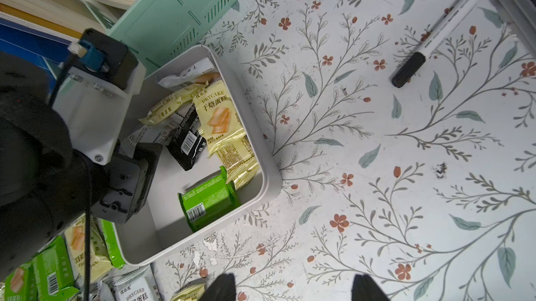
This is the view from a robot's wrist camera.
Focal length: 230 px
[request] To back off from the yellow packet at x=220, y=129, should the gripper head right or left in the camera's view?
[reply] Right
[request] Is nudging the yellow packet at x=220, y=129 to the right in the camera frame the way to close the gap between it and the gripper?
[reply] Yes
